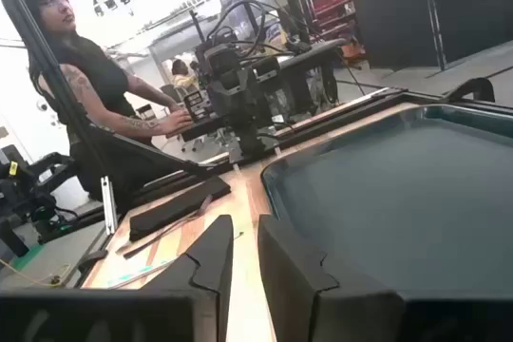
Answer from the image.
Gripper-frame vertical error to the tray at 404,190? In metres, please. 0.107 m down
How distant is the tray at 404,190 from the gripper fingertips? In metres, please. about 0.381 m
